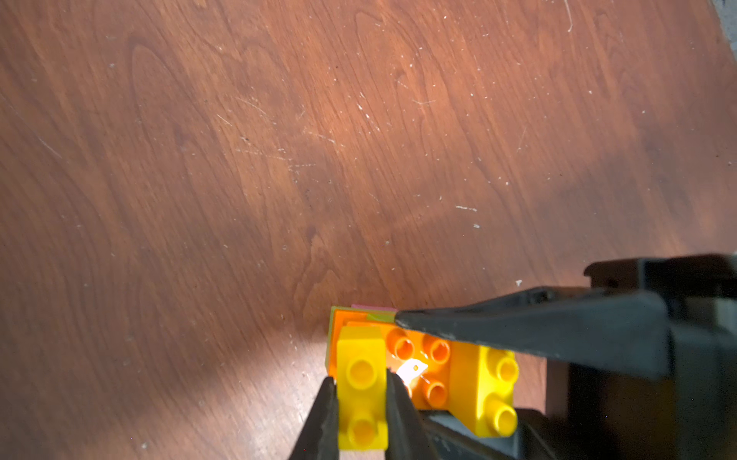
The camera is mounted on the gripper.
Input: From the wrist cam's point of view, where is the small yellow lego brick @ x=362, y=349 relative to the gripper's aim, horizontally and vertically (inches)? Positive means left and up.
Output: +0.0, +1.0
